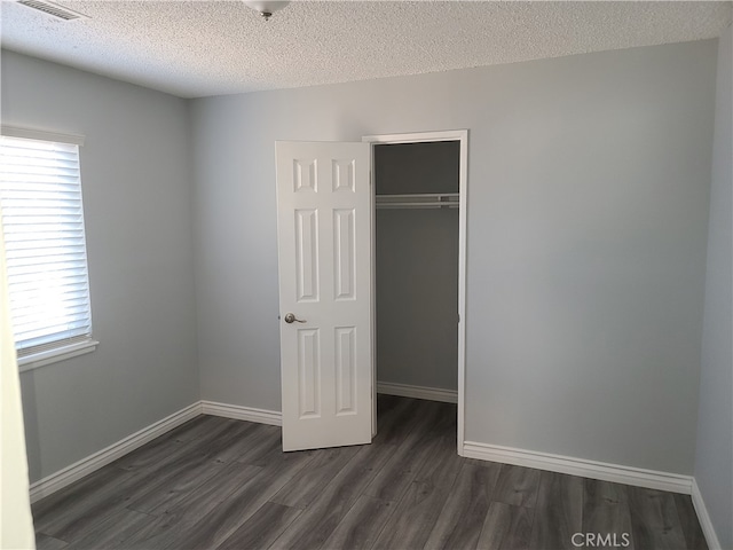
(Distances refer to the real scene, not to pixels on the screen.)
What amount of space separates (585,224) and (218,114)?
9.29 ft

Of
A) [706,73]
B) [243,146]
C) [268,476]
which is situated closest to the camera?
[706,73]

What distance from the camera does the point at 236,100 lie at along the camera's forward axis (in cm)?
389

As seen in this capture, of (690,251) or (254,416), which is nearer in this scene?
(690,251)

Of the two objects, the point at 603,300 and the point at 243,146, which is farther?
the point at 243,146

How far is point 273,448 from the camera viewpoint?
143 inches

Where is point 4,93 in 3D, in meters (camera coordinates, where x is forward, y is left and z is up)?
(2.75, 1.98, 0.99)

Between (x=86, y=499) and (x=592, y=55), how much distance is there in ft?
13.0

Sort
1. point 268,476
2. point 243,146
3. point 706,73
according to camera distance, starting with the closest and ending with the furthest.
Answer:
1. point 706,73
2. point 268,476
3. point 243,146

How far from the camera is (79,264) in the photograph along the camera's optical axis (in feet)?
10.5

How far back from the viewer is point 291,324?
3531mm

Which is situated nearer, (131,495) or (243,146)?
(131,495)

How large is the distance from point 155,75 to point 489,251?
8.20ft

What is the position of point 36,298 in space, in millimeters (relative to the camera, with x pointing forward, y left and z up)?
(2963, 1949, -139)

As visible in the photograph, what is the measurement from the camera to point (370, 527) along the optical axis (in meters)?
2.67

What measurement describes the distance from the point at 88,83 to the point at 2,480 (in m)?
3.11

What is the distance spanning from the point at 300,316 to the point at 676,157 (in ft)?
8.22

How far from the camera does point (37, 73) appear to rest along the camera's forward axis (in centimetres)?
291

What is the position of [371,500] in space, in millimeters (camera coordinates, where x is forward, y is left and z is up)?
(2934, -30, -1315)

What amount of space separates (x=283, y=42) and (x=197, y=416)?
3038 millimetres

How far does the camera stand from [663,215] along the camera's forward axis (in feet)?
9.44

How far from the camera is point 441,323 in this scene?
4512 millimetres

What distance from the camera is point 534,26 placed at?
8.16ft
